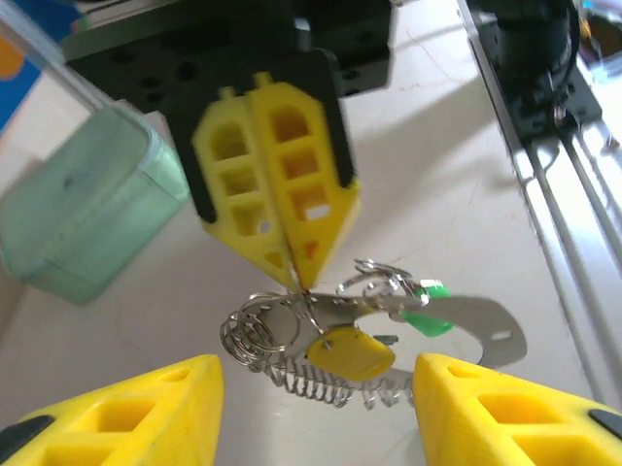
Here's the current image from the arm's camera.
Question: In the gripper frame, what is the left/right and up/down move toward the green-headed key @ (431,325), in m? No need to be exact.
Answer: right 0.05, down 0.03

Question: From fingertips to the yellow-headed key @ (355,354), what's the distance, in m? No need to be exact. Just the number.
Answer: 0.05

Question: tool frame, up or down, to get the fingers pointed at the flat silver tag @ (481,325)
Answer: down

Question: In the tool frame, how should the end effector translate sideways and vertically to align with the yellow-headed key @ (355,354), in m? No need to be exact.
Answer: right 0.01, down 0.03

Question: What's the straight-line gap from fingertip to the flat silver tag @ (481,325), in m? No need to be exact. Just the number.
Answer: 0.09

